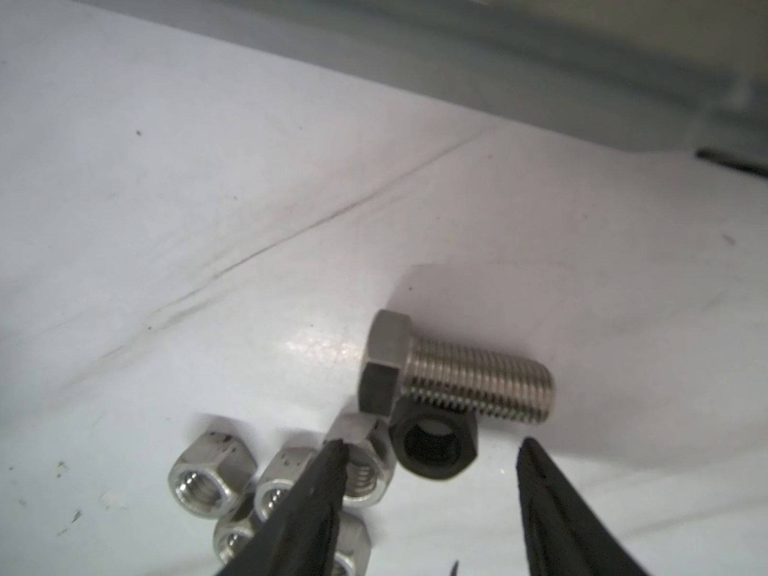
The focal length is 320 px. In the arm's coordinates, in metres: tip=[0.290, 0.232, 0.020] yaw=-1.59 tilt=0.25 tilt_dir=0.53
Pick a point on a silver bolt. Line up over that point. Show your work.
Silver bolt: pixel (455, 377)
Where the gripper would land: (434, 464)
Gap right in the image ≈ 0.006 m
Gap up in the image ≈ 0.032 m
Image right, in the arm's axes = (cos(yaw), sin(yaw)) = (cos(-1.59), sin(-1.59)) = (-0.019, -1.000)
Image up, in the arm's axes = (-sin(yaw), cos(yaw)) = (1.000, -0.019)
Move = gap right × image right + gap up × image up = 0.006 × (-0.019, -1.000) + 0.032 × (1.000, -0.019) = (0.032, -0.007) m
Goal = tip + move = (0.290, 0.232) + (0.032, -0.007) = (0.322, 0.225) m
Length of the move = √(0.032² + (-0.007)²) = 0.033 m
Already lined up (within 0.02 m)? 0.033 ≥ 0.02, so no
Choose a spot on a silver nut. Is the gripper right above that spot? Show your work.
Silver nut: pixel (212, 473)
Where the gripper would land: (434, 464)
Gap right in the image ≈ -0.075 m
Gap up in the image ≈ -0.013 m
Image right, in the arm's axes = (cos(yaw), sin(yaw)) = (cos(-1.59), sin(-1.59)) = (-0.019, -1.000)
Image up, in the arm's axes = (-sin(yaw), cos(yaw)) = (1.000, -0.019)
Move = gap right × image right + gap up × image up = -0.075 × (-0.019, -1.000) + (-0.013) × (1.000, -0.019) = (-0.012, 0.075) m
Goal = tip + move = (0.290, 0.232) + (-0.012, 0.075) = (0.278, 0.307) m
Length of the move = √((-0.012)² + 0.075²) = 0.076 m
Lined up (within 0.02 m)? 0.076 ≥ 0.02, so no
